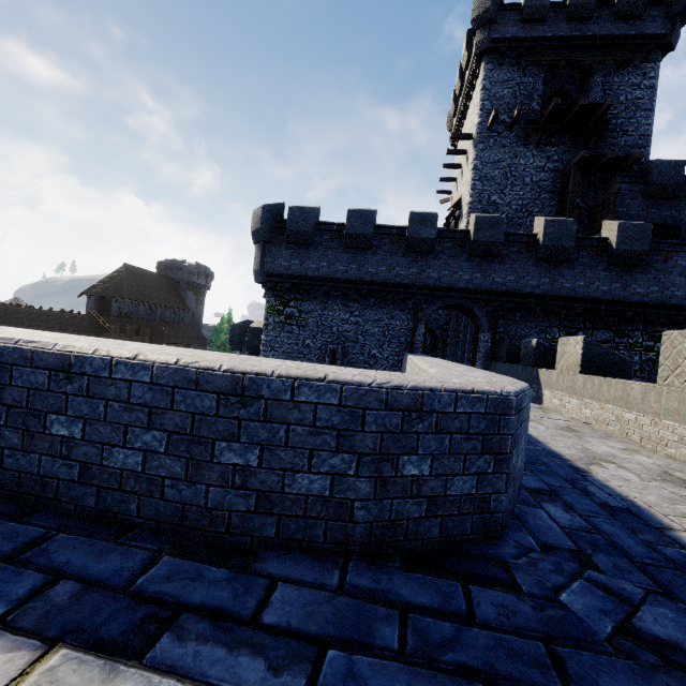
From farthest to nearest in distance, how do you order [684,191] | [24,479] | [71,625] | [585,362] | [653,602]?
1. [684,191]
2. [585,362]
3. [24,479]
4. [653,602]
5. [71,625]

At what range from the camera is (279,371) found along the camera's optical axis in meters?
2.00

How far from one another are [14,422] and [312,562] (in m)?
2.05

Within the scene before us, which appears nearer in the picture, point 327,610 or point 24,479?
point 327,610

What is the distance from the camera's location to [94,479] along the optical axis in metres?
2.07

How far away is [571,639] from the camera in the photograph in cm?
156

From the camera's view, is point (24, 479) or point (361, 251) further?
point (361, 251)

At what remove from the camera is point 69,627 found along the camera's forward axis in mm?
1363

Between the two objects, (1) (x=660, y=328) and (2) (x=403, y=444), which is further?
(1) (x=660, y=328)

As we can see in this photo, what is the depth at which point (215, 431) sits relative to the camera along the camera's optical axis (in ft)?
6.42

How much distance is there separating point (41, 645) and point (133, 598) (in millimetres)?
322

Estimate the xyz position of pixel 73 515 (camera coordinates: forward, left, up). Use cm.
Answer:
(209, 164, -105)

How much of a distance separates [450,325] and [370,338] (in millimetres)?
16583

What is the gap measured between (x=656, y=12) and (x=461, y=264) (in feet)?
63.7

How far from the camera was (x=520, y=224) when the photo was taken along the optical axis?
68.3ft

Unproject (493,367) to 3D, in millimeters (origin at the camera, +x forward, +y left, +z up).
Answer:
(15367, -6747, -1081)

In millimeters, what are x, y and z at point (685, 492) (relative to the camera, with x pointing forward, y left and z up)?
(3746, -3740, -1633)

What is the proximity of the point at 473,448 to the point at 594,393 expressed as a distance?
7.13 m

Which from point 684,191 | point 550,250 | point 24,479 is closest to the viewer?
point 24,479

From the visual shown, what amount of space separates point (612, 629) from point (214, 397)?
2316 millimetres

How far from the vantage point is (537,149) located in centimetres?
2072

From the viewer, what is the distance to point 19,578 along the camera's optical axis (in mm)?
1553

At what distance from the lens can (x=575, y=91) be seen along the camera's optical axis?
2119 centimetres
